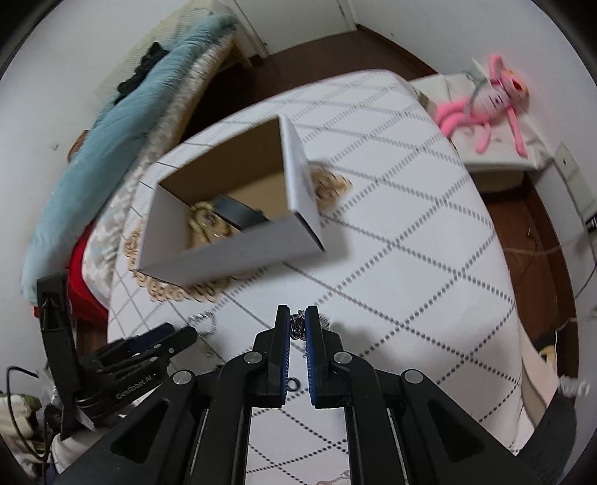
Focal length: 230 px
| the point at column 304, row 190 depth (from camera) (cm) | 18 |
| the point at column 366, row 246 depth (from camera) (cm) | 19 |
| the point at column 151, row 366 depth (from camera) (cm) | 13 |
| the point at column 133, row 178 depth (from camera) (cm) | 47 |
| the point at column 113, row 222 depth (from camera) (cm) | 41 |
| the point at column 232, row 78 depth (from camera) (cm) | 157 |
